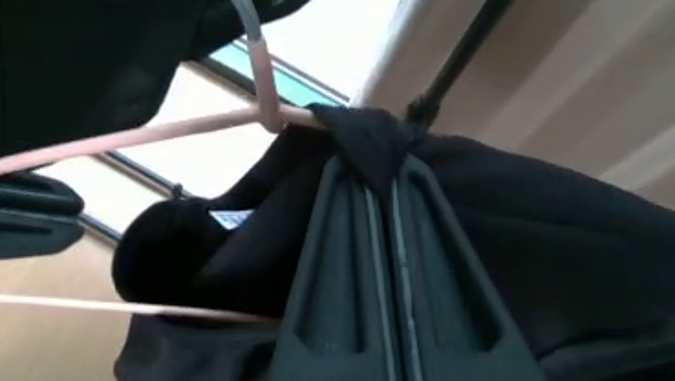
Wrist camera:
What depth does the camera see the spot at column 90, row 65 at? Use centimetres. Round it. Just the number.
62
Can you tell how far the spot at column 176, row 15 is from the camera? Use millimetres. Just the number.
645
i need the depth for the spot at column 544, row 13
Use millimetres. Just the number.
744
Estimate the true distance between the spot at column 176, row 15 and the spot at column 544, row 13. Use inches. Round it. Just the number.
18
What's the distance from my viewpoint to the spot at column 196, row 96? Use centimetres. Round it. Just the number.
144
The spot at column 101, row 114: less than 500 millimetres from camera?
no
